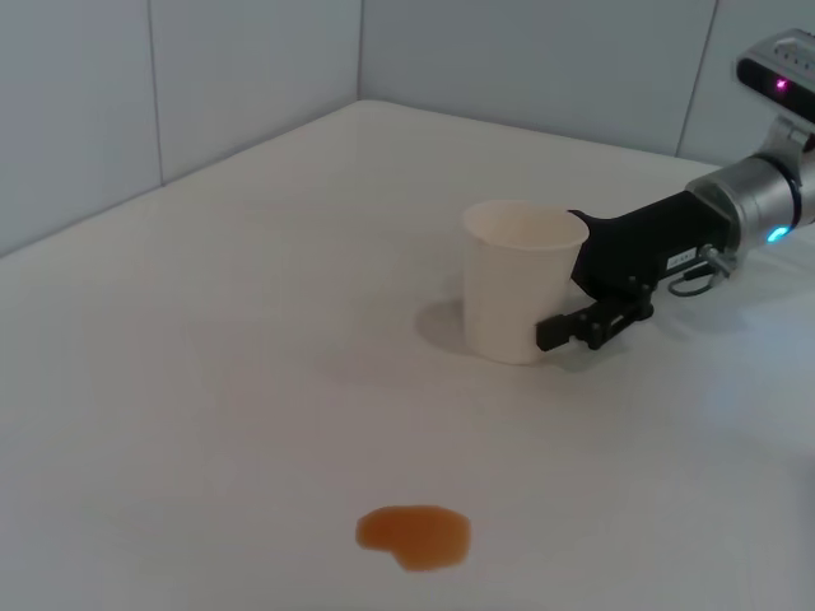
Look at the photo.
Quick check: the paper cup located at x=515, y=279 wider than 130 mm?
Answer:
nope
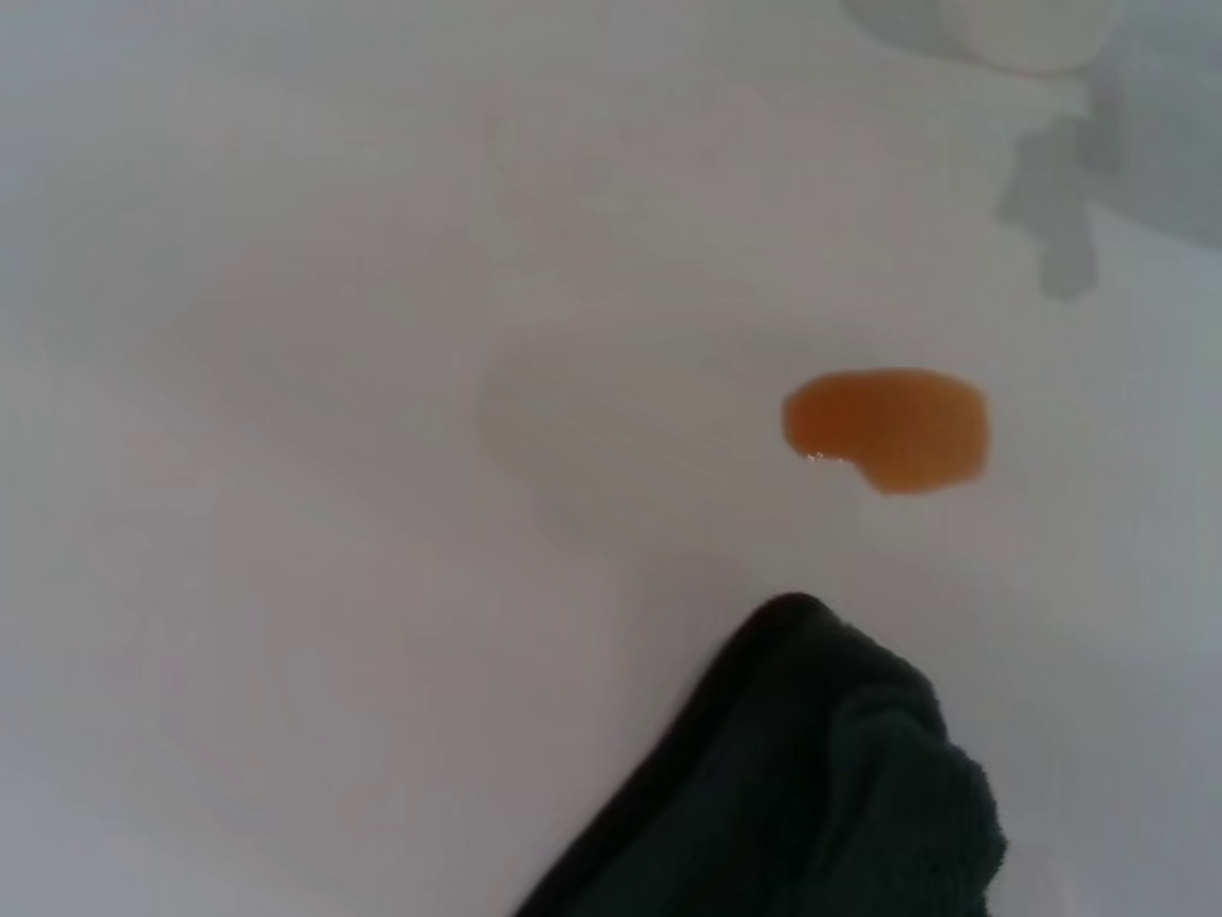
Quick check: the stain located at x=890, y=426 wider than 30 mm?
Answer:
yep
